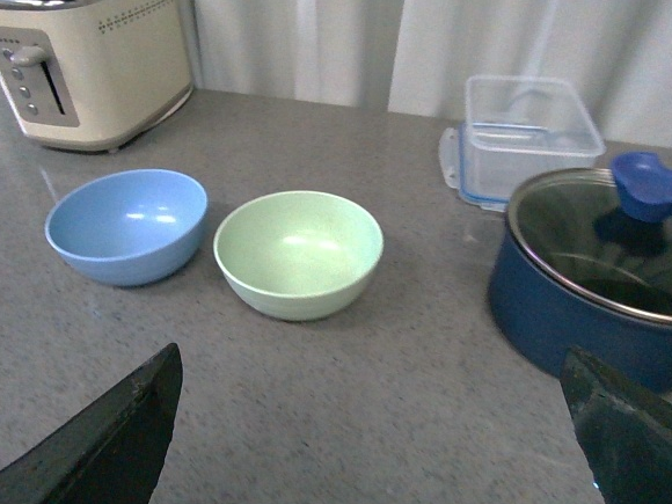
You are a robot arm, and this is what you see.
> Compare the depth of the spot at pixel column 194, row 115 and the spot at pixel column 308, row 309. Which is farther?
spot at pixel column 194, row 115
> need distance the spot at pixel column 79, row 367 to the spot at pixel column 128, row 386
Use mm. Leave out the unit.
292
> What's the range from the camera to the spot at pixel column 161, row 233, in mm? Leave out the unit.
436
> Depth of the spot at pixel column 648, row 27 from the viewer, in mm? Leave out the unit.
552
